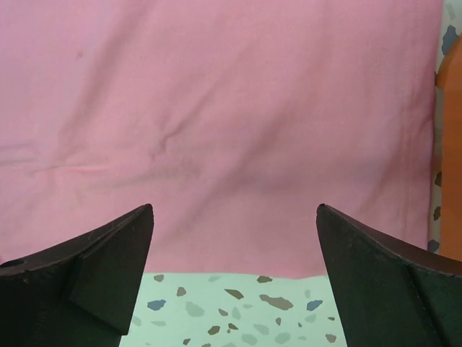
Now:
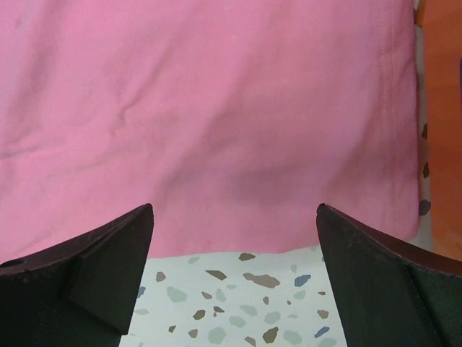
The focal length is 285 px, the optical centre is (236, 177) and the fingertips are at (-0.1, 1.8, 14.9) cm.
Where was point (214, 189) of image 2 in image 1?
[240, 215]
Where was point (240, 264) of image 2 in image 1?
[257, 286]
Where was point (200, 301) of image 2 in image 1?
[216, 317]
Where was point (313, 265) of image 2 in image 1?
[325, 292]
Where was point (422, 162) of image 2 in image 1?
[433, 206]
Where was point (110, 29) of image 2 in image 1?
[161, 67]
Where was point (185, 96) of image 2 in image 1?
[223, 131]
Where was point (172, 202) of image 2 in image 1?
[199, 224]
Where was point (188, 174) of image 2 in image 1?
[218, 200]
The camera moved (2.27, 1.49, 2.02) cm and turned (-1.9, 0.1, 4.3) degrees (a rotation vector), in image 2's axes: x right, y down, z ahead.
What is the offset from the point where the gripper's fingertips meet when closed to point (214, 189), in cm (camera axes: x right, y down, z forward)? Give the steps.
Match in image 1: (240, 215)
Lens distortion: small
Corrected for the turn = (240, 215) rotated by (1.9, -0.1, -4.3) degrees = (242, 205)
Shift in x = 242 - 214 = 28 px
Pixels from centre = 242 - 236 = 6 px
Depth = (focal length × move right - pixels from centre × move ahead) / shift = (285 × 2.27 - 6 × 2.02) / 28 = (646.95 - 12.12) / 28 = 634.83 / 28 = 22.7 cm
Right of the camera = (x - centre x) × depth / focal length = (214 - 236) × 22.7 / 285 = -1.8 cm
Down from the camera = (y - centre y) × depth / focal length = (189 - 177) × 22.7 / 285 = 1.0 cm
Offset = (right, down, depth) - fingertips = (-1.8, 1.0, 22.7) - (-0.1, 1.8, 14.9) = (-1.7, -0.8, 7.8) cm
Between the fingers? no
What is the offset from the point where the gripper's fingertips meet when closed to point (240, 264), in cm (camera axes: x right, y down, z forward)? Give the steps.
Match in image 1: (257, 286)
Lens distortion: small
Corrected for the turn = (257, 286) rotated by (1.9, -0.1, -4.3) degrees = (264, 273)
Shift in x = 264 - 240 = 24 px
Pixels from centre = 264 - 236 = 28 px
Depth = (focal length × move right - pixels from centre × move ahead) / shift = (285 × 2.27 - 28 × 2.02) / 24 = (646.95 - 56.56) / 24 = 590.39 / 24 = 24.6 cm
Right of the camera = (x - centre x) × depth / focal length = (240 - 236) × 24.6 / 285 = 0.3 cm
Down from the camera = (y - centre y) × depth / focal length = (264 - 177) × 24.6 / 285 = 7.5 cm
Offset = (right, down, depth) - fingertips = (0.3, 7.5, 24.6) - (-0.1, 1.8, 14.9) = (0.4, 5.7, 9.7) cm
Between the fingers? no
